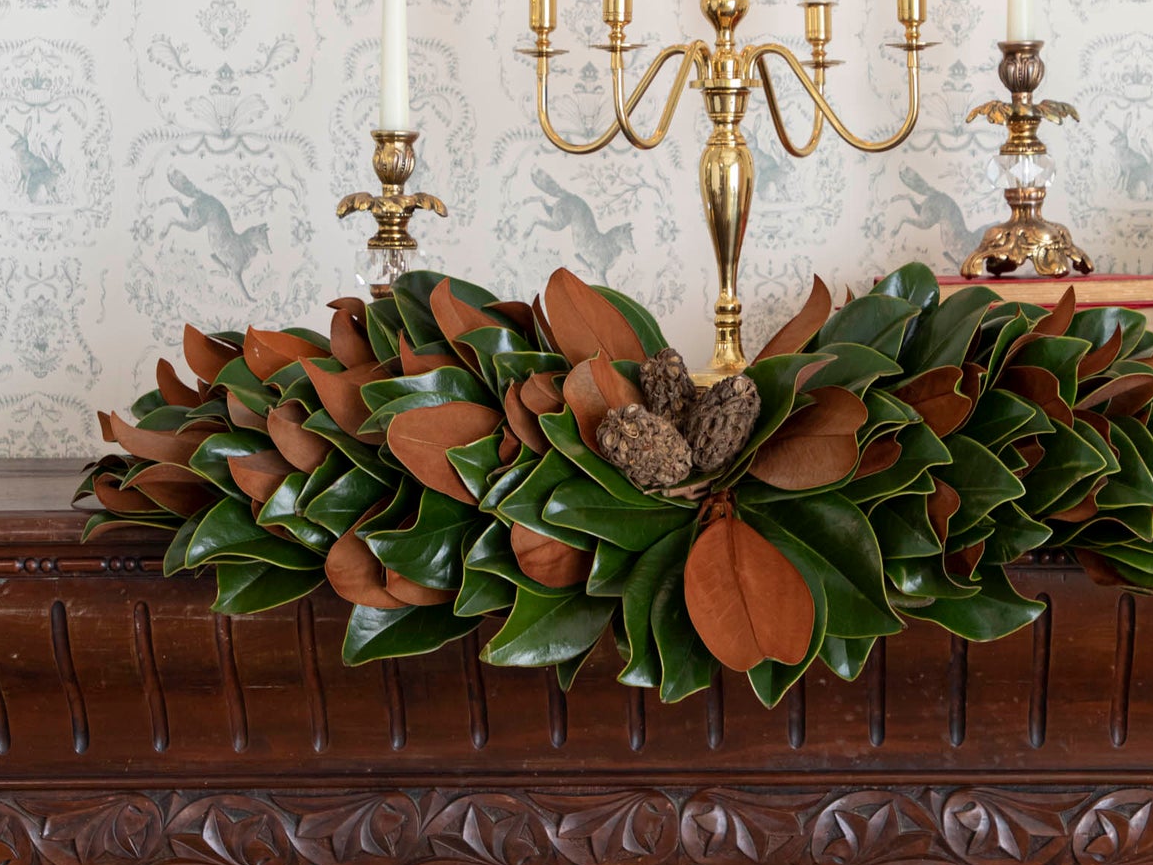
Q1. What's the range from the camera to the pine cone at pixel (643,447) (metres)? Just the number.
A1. 1.22

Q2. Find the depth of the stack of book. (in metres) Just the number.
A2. 1.46

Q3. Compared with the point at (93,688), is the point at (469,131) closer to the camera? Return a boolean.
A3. False

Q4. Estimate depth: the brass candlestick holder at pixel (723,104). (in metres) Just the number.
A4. 1.50

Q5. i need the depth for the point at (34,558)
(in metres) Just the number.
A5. 1.35

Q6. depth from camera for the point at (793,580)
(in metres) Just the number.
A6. 1.19

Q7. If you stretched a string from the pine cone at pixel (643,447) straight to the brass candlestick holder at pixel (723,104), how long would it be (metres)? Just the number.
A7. 0.38

